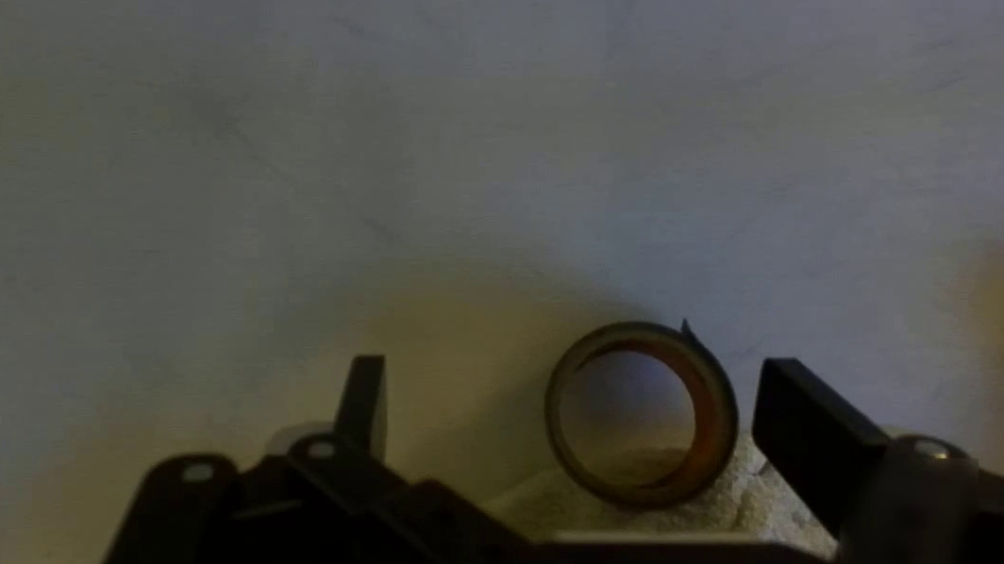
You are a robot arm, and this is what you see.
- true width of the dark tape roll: 5.3 cm
